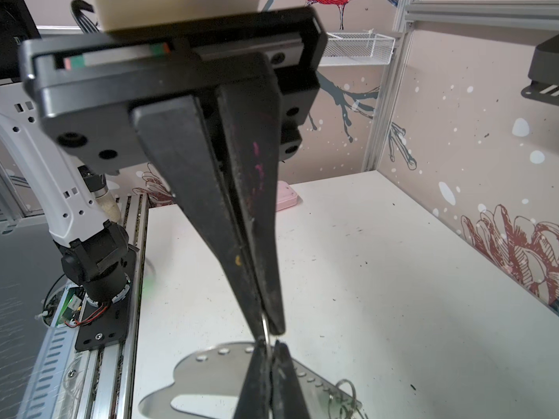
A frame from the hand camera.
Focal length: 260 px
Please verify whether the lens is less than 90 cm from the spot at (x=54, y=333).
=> Yes.
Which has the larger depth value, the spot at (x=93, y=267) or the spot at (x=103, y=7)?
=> spot at (x=93, y=267)
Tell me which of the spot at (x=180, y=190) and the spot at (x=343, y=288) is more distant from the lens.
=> spot at (x=343, y=288)
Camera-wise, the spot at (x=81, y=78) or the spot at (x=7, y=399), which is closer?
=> spot at (x=81, y=78)
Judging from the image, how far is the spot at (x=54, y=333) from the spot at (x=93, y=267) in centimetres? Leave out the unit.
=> 14.1
